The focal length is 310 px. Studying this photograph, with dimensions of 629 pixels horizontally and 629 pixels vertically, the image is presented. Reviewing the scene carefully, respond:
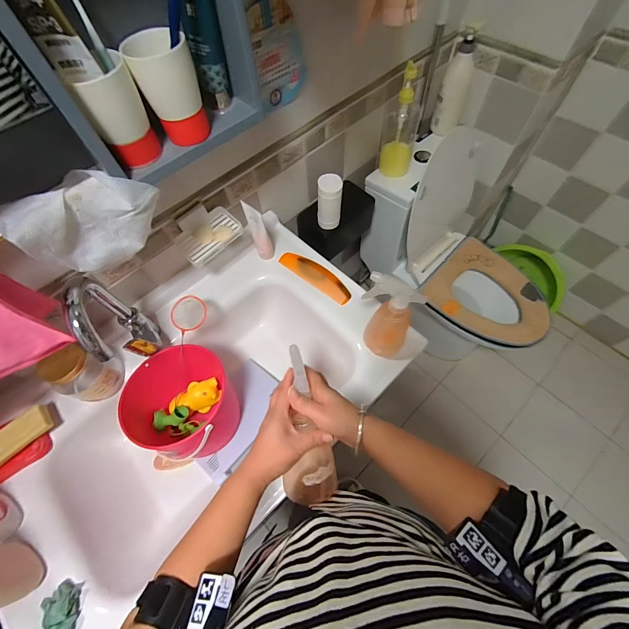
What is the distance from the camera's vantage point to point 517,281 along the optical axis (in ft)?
3.78

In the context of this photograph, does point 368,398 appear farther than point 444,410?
No

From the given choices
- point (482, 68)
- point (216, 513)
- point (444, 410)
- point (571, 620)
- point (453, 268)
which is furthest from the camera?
point (444, 410)

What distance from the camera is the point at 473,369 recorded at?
1.45 m

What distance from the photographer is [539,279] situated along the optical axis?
1.37 meters

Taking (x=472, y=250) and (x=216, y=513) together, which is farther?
(x=472, y=250)

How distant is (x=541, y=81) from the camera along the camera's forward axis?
2.680 ft

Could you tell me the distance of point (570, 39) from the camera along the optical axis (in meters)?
0.74

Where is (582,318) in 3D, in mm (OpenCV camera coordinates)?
(1231, 18, 1419)

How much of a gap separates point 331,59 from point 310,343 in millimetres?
603

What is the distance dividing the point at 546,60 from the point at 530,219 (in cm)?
70.1

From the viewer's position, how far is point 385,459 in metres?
0.36

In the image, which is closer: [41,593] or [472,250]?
[41,593]

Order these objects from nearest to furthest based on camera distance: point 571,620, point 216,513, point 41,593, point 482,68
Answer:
point 571,620 → point 216,513 → point 41,593 → point 482,68

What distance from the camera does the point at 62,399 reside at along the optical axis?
598mm

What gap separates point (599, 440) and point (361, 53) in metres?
1.59

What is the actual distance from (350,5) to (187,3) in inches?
14.28

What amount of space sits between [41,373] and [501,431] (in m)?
1.58

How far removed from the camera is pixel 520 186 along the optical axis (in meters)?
1.30

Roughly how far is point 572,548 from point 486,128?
3.755ft

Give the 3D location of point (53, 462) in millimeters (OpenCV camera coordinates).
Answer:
(-487, 275, 576)

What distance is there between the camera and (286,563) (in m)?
0.27

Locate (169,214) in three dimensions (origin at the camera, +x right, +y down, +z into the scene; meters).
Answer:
(-0.284, -0.196, 0.608)
